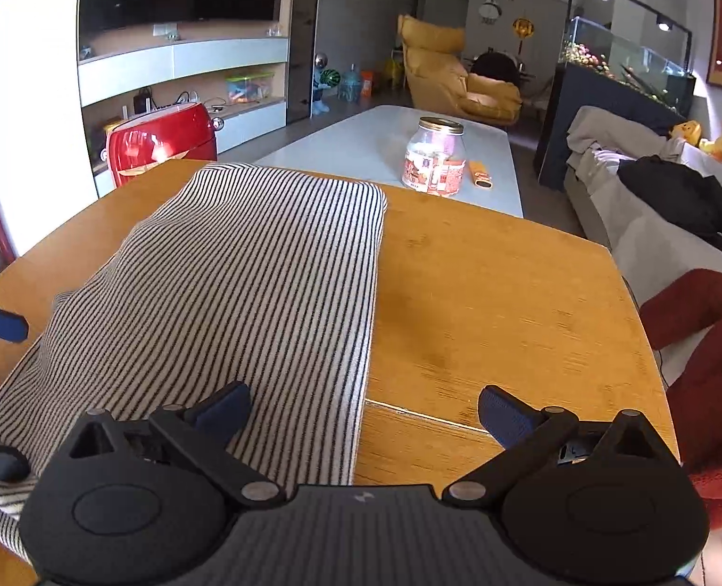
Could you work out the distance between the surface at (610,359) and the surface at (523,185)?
80.4 inches
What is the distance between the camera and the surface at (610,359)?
7.8 inches
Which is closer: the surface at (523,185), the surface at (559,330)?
The surface at (559,330)
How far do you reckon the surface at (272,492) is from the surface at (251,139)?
98.7 inches
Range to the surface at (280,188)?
9.7 inches
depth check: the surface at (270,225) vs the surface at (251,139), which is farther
The surface at (251,139)
